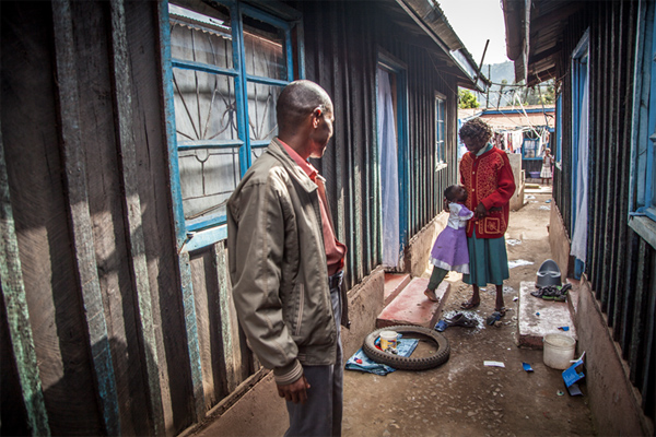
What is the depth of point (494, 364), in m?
4.174
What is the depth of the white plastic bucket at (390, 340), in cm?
439.8
